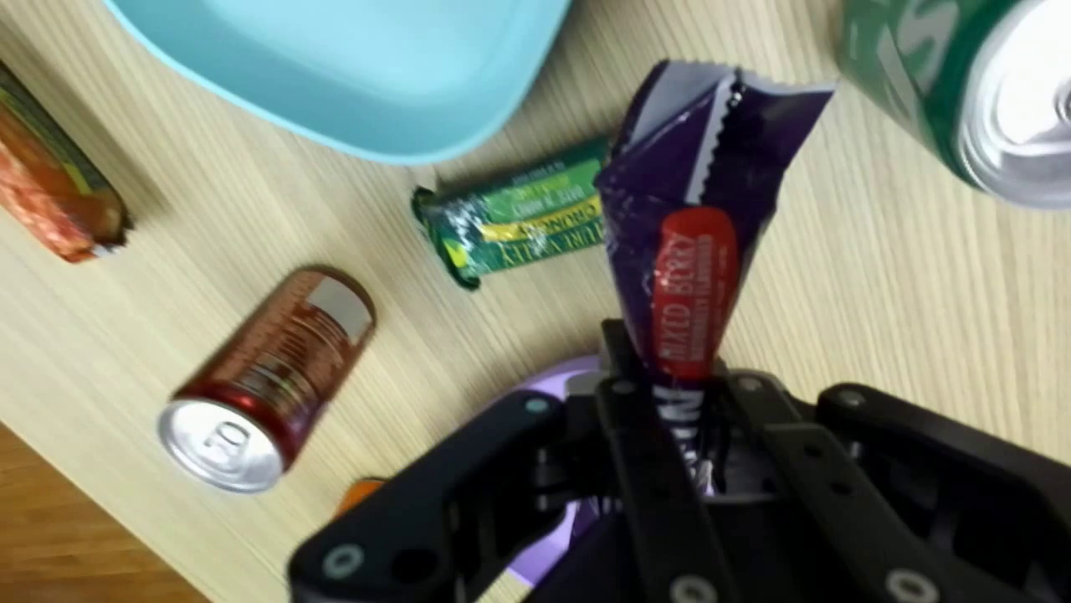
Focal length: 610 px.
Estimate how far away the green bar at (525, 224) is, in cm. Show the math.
True size ≈ 4.1 cm
Edges: (510, 172), (536, 261)
Size in the image = √((536 − 510)² + (261 − 172)²) = 93 px
Distance from the camera = focal length × true size / size in the image = 610 × 4.1 / 93 = 26.9 cm
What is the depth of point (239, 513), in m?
0.467
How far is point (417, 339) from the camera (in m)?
0.342
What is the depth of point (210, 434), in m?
0.251
